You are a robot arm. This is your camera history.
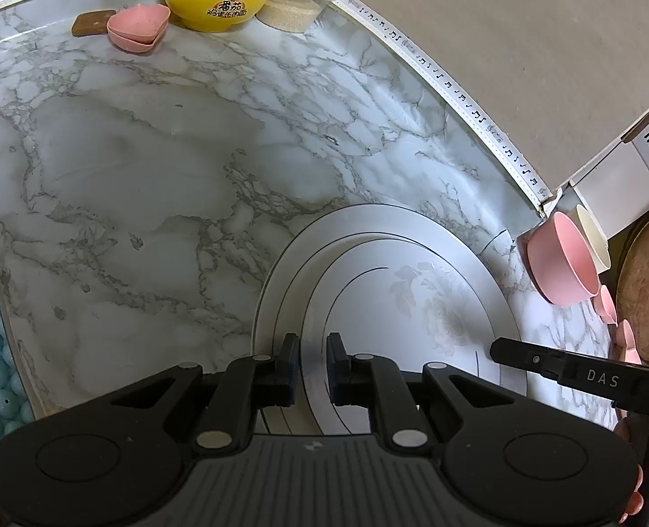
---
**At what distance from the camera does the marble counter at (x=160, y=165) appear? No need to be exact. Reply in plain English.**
The marble counter at (x=160, y=165) sits 0.20 m from the camera.

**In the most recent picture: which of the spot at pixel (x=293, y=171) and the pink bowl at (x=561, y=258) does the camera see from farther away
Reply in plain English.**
Depth comparison of the spot at pixel (x=293, y=171) and the pink bowl at (x=561, y=258): the farther is the pink bowl at (x=561, y=258).

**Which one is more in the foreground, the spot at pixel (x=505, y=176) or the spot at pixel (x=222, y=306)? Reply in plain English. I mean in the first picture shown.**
When the spot at pixel (x=505, y=176) and the spot at pixel (x=222, y=306) are compared by distance to the camera, the closer is the spot at pixel (x=222, y=306).

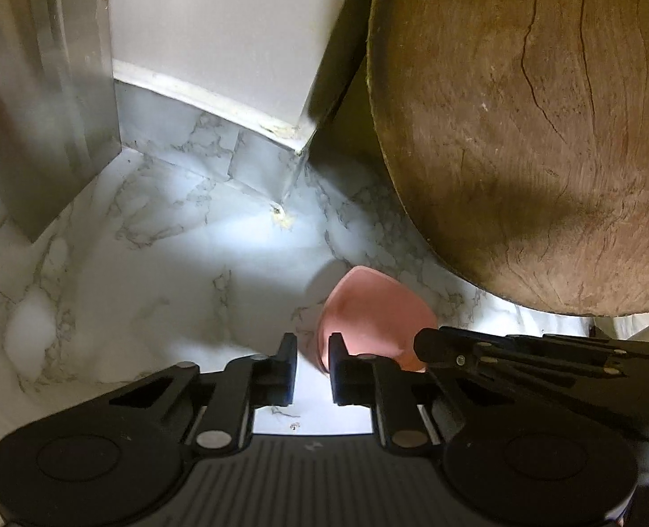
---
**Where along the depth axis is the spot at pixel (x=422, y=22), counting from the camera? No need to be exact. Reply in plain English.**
In this image, the depth of the spot at pixel (x=422, y=22) is roughly 0.09 m.

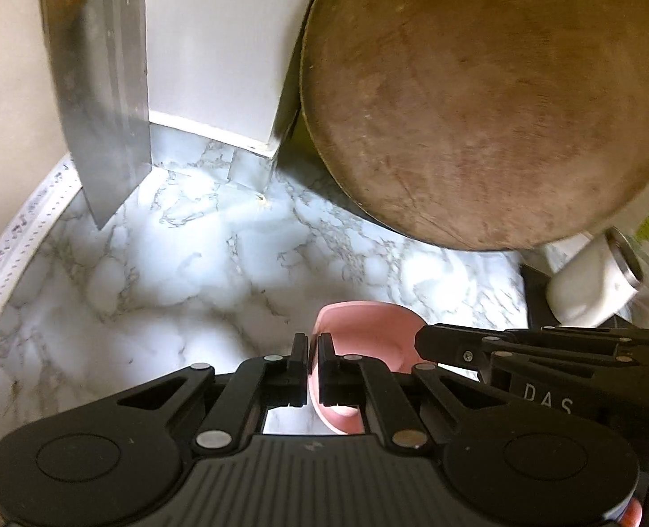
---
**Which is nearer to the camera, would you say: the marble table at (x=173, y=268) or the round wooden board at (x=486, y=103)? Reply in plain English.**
Looking at the marble table at (x=173, y=268) and the round wooden board at (x=486, y=103), the camera sits closer to the round wooden board.

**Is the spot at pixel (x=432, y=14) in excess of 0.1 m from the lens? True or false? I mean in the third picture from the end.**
True.

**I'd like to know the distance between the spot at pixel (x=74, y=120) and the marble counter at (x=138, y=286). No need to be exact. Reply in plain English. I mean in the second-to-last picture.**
As the crow flies, the spot at pixel (x=74, y=120) to the marble counter at (x=138, y=286) is 0.10 m.

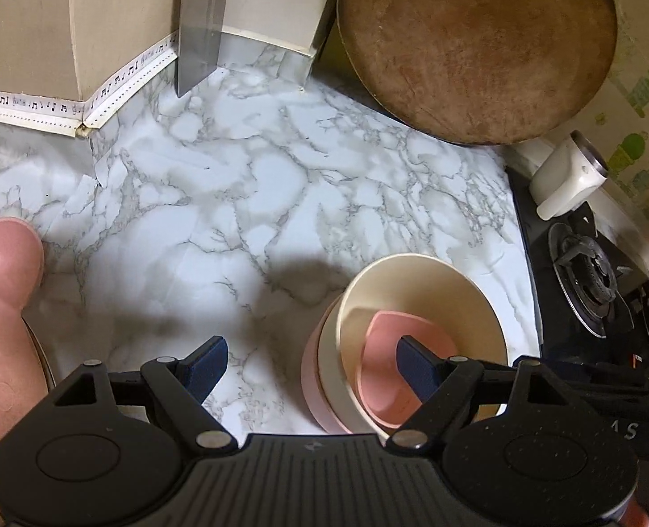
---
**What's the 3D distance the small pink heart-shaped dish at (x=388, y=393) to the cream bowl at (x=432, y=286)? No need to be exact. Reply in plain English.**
The vector from the small pink heart-shaped dish at (x=388, y=393) to the cream bowl at (x=432, y=286) has a length of 0.07 m.

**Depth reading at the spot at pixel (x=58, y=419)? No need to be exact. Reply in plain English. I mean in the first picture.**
Along the camera's viewing axis, the spot at pixel (x=58, y=419) is 0.05 m out.

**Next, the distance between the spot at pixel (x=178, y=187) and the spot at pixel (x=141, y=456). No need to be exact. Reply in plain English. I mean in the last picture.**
In the real scene, the spot at pixel (x=178, y=187) and the spot at pixel (x=141, y=456) are separated by 0.26 m, point to point.

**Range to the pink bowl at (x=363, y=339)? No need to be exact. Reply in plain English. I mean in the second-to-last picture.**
Seen from the camera, the pink bowl at (x=363, y=339) lies at a depth of 0.18 m.

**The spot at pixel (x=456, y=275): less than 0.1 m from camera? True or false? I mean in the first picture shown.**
False.

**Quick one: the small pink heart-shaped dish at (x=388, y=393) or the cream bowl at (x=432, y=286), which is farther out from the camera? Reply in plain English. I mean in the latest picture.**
Ranking the cream bowl at (x=432, y=286) and the small pink heart-shaped dish at (x=388, y=393) by depth, the farther comes out as the cream bowl.

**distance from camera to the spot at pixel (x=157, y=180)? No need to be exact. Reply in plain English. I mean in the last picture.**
The spot at pixel (x=157, y=180) sits 0.27 m from the camera.

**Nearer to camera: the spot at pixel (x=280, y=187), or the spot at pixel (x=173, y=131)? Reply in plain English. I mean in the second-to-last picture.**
Looking at the spot at pixel (x=280, y=187) and the spot at pixel (x=173, y=131), the camera sits closer to the spot at pixel (x=173, y=131).

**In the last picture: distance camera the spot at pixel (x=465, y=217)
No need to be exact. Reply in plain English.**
The z-distance from the camera to the spot at pixel (x=465, y=217) is 0.38 m.

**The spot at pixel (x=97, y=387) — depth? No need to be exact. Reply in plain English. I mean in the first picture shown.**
The estimated depth of the spot at pixel (x=97, y=387) from the camera is 0.13 m.

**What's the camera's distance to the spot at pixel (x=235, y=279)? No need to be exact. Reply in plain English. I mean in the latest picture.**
The spot at pixel (x=235, y=279) lies at roughly 0.25 m from the camera.

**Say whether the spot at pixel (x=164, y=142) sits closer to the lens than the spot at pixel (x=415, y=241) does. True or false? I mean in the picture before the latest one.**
True.

